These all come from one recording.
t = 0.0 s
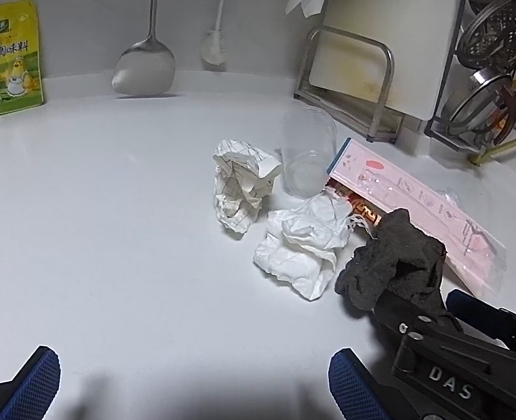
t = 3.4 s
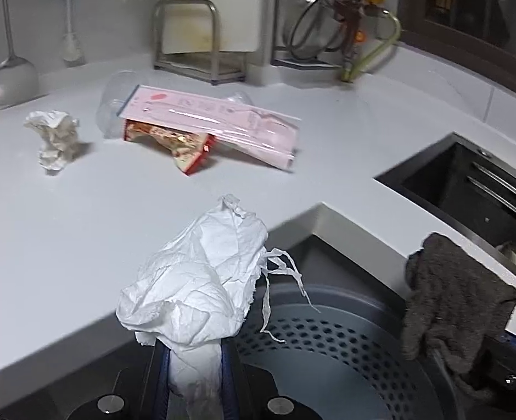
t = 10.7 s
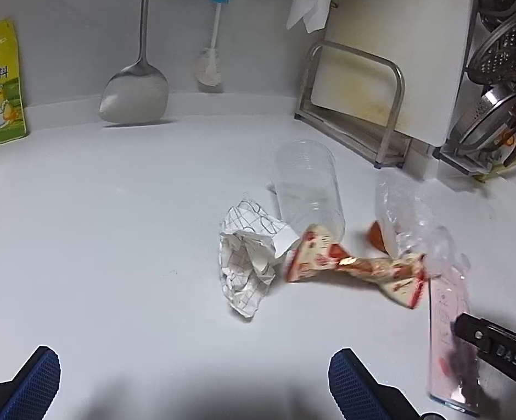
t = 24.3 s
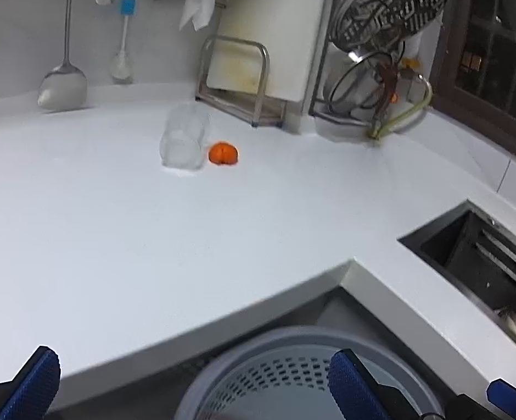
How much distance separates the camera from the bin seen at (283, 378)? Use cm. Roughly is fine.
34 centimetres from the camera.
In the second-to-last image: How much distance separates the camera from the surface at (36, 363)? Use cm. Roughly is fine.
8 centimetres.
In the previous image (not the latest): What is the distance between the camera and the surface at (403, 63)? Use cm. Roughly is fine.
Approximately 45 centimetres.
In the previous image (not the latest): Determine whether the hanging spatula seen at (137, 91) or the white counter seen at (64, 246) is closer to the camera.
The white counter is in front.
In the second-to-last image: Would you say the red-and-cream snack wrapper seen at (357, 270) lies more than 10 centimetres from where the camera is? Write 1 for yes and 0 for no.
1
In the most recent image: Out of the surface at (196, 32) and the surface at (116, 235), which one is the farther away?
I think the surface at (196, 32).
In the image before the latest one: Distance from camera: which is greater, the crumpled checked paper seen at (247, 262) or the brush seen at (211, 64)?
That's the brush.
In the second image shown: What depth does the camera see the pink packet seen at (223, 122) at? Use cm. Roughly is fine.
Maybe 33 centimetres.
